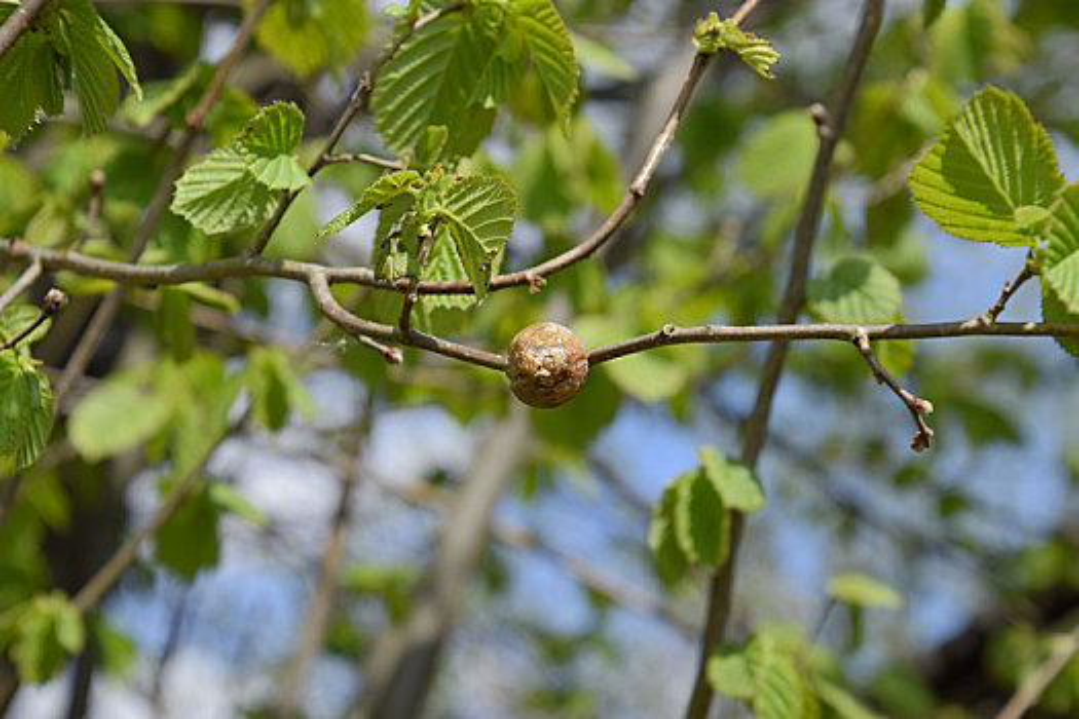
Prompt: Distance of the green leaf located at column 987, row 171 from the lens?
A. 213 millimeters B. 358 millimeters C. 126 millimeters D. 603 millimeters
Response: B

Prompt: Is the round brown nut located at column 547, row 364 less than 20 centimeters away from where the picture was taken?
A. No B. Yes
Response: A

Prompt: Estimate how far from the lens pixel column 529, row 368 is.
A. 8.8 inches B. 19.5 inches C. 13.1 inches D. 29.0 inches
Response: C

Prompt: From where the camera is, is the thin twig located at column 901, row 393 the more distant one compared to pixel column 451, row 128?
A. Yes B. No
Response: B

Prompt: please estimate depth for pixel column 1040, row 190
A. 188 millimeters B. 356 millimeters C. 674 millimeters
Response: B

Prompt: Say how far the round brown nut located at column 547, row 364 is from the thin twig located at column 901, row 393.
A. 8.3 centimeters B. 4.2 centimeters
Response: A

